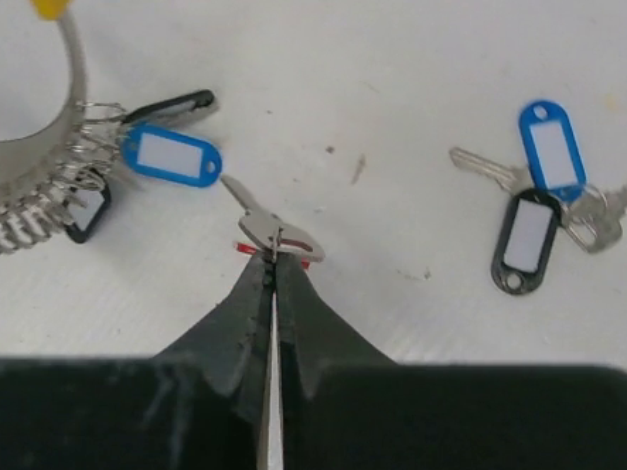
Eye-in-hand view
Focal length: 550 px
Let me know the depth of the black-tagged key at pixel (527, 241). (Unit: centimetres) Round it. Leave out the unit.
25
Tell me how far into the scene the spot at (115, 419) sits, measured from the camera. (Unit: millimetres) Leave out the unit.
32
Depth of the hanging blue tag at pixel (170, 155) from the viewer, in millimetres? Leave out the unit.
256
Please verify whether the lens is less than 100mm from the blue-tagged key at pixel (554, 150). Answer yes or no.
no
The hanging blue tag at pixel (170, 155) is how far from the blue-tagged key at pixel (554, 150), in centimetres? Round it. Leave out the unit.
18
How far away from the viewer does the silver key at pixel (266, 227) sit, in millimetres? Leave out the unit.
255
